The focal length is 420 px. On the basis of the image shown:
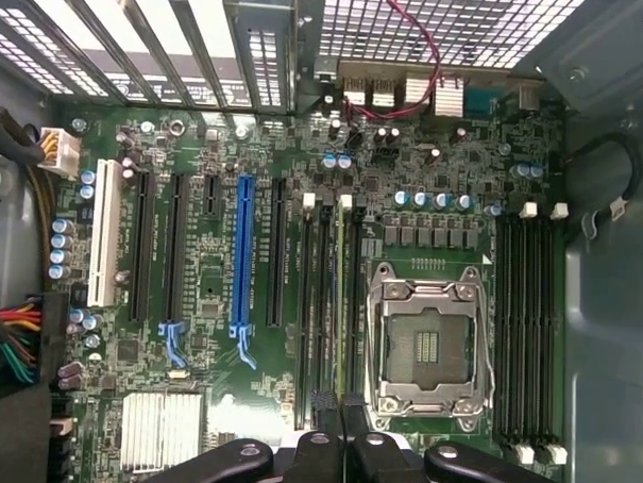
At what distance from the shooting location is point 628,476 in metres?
0.218

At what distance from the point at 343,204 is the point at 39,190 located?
18.0 centimetres

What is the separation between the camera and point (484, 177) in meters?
0.276

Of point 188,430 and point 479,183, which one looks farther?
point 479,183

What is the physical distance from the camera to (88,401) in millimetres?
248

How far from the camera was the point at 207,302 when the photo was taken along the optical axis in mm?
257

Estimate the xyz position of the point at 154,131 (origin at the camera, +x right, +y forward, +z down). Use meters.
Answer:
(-0.105, 0.264, -0.070)

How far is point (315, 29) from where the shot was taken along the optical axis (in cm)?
21.0

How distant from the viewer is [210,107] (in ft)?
0.866

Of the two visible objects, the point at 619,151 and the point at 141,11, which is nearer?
the point at 141,11

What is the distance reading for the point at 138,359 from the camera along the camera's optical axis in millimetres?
252

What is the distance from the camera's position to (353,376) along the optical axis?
10.15 inches

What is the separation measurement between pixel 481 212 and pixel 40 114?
11.06 inches

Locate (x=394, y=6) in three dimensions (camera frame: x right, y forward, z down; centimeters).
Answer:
(2.9, 16.7, -9.3)

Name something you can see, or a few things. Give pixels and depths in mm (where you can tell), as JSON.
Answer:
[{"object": "CPU socket", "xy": [425, 345], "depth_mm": 261}, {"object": "green motherboard", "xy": [207, 307], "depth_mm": 257}, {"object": "ram", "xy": [340, 307]}]

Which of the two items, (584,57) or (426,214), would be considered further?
(426,214)

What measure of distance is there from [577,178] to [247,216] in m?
0.212

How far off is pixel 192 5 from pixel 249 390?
205 mm
